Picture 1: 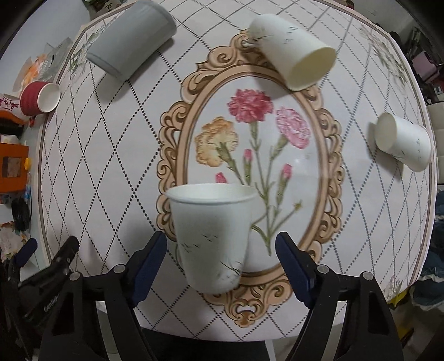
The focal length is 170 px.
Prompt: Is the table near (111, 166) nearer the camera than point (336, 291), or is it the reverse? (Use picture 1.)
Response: point (336, 291)

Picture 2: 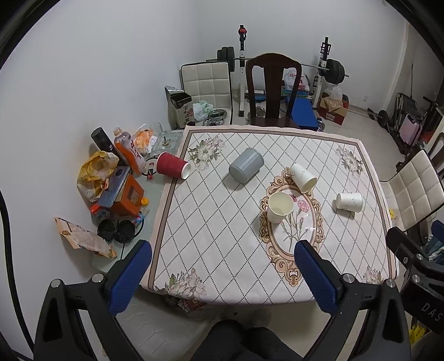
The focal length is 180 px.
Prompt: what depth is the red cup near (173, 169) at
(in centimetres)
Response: 59.5

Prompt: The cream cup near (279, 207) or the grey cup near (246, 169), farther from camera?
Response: grey cup

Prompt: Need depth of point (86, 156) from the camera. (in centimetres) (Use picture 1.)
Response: 18.6

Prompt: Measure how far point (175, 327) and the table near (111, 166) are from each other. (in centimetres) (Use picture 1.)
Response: 24.5

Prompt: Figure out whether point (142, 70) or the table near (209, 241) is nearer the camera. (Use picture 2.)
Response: table near (209, 241)

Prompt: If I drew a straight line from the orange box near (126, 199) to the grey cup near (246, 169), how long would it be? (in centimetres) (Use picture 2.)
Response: 40.1

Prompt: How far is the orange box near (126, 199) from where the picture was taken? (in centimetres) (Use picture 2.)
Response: 50.6

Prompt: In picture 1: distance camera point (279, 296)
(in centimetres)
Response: 17.4

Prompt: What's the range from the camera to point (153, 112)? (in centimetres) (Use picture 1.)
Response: 17.6

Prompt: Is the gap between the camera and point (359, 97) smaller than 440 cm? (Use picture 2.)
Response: Yep.

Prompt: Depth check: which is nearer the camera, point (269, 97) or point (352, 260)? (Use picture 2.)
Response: point (352, 260)

